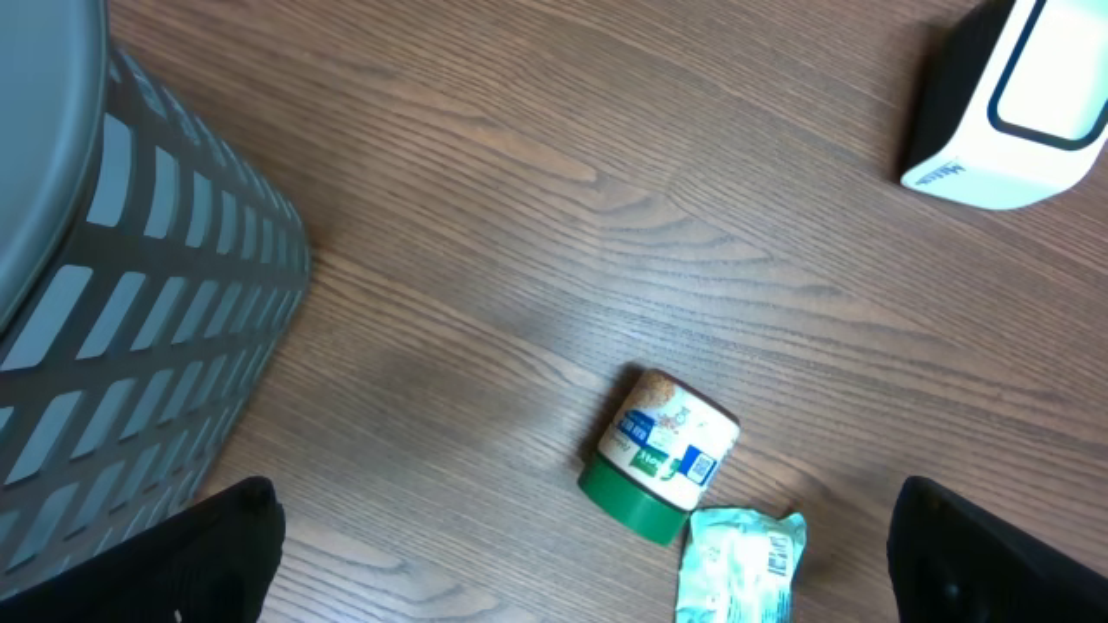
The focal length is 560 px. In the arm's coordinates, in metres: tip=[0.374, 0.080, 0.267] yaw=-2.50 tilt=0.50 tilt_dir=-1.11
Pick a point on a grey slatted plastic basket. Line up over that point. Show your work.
Grey slatted plastic basket: pixel (156, 258)
Spot straight below the gripper: (513, 377)
Offset right in the picture ~ -0.104 m
Offset up in the picture ~ 0.049 m
Picture right, in the arm's axes = (cos(yaw), sin(yaw)) = (cos(-2.50), sin(-2.50)) = (-0.801, -0.598)
Picture up, in the arm's axes = (-sin(yaw), cos(yaw)) = (0.598, -0.801)
Move = offset right * picture right + offset up * picture up = -0.104 * (-0.801, -0.598) + 0.049 * (0.598, -0.801) = (0.113, 0.023) m
Target = tip + move = (0.374, 0.080) + (0.113, 0.023) = (0.487, 0.103) m
Distance to move = sqrt(0.113**2 + 0.023**2) = 0.115 m
Lined up to begin with (within 0.02 m)? 0.115 >= 0.02, so no
